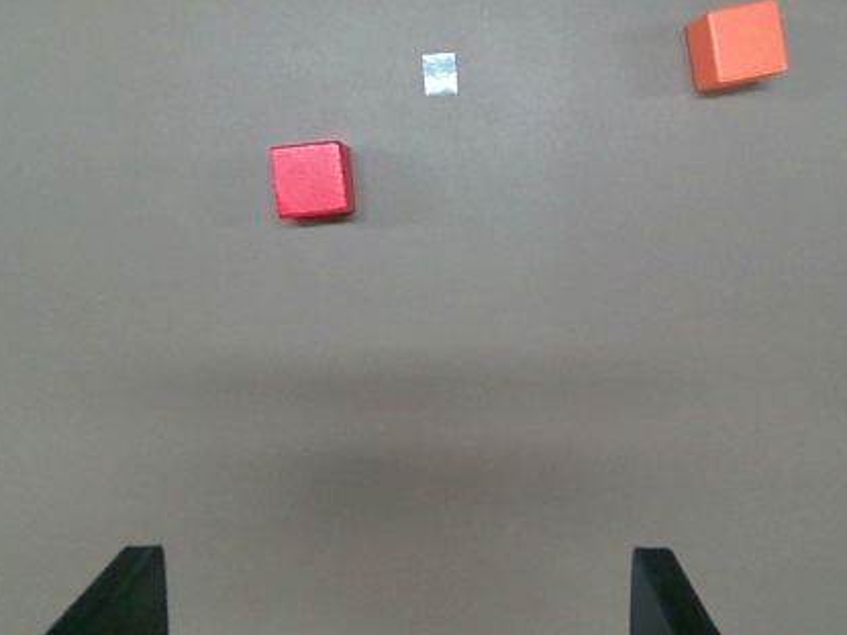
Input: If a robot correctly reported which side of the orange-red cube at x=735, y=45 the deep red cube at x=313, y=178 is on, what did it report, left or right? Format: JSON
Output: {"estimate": "left"}
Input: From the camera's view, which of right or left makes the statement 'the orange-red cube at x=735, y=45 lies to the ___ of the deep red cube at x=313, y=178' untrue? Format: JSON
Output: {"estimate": "left"}
